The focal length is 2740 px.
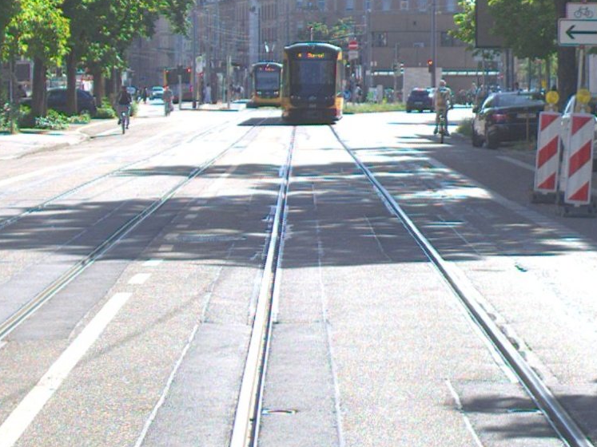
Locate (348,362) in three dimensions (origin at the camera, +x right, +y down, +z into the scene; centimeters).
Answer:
(28, 77, 1530)

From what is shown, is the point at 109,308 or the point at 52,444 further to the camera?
the point at 109,308

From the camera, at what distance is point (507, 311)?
1870 cm

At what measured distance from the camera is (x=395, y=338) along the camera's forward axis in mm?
16474

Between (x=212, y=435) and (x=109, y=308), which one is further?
(x=109, y=308)

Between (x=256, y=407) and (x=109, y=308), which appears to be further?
(x=109, y=308)

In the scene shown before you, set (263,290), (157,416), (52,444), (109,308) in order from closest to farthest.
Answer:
(52,444) → (157,416) → (109,308) → (263,290)

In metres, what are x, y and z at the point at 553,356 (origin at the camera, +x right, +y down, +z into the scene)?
(1.46, 0.76, 15.73)

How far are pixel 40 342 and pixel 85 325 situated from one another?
1.08 m

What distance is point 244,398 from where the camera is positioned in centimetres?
1360

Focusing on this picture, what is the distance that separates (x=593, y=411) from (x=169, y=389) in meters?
2.19

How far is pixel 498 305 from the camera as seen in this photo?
19.3 meters

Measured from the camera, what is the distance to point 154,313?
60.0 feet

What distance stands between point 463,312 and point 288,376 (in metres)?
3.87

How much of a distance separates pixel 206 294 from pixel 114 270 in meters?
2.69

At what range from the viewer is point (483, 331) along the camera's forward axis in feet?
56.2

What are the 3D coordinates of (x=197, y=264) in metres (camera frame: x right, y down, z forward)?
(-0.85, 0.35, 23.13)

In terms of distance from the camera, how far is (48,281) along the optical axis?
21.2 m

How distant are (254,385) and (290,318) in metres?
4.38

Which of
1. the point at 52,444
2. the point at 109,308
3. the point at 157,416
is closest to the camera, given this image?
the point at 52,444

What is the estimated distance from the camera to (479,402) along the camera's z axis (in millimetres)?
13332

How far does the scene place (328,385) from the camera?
14080 mm

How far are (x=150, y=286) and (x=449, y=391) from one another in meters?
6.95
